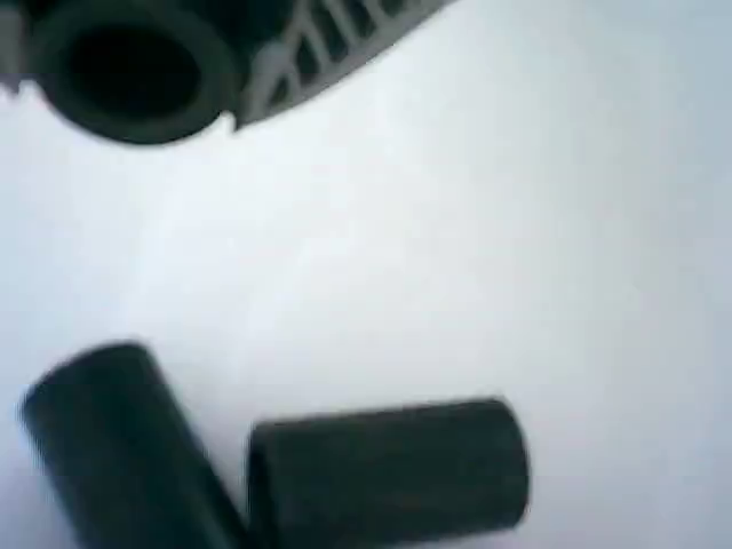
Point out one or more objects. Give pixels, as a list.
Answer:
- gripped sleeve (136, 114)

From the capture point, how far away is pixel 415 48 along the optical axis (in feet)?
0.524

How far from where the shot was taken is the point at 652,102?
0.164 metres
